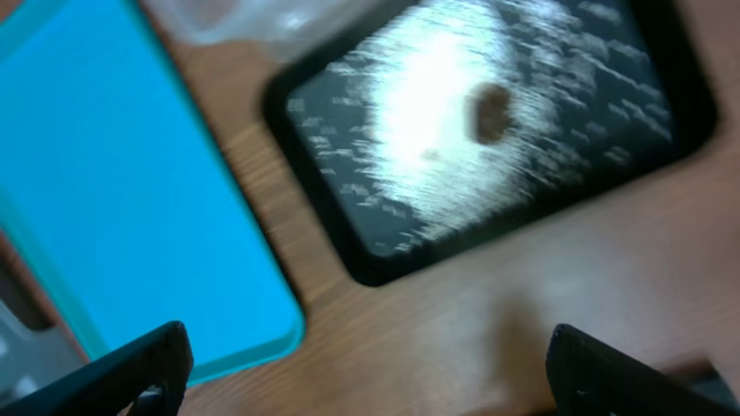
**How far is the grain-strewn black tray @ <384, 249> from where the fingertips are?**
About 0.247 metres from the grain-strewn black tray @ <384, 249>.

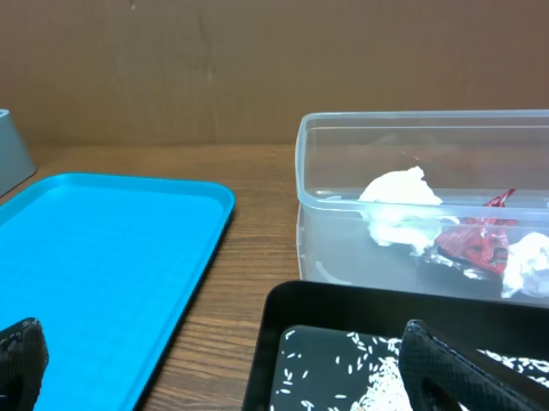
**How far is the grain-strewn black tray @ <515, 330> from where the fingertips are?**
About 0.267 metres from the grain-strewn black tray @ <515, 330>.

